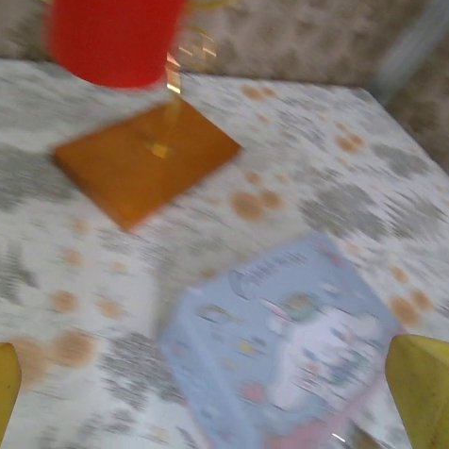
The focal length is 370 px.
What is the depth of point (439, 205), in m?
0.60
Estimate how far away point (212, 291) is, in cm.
26.4
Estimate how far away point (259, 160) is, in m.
0.51
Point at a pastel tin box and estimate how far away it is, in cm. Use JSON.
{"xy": [274, 347], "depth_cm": 25.5}
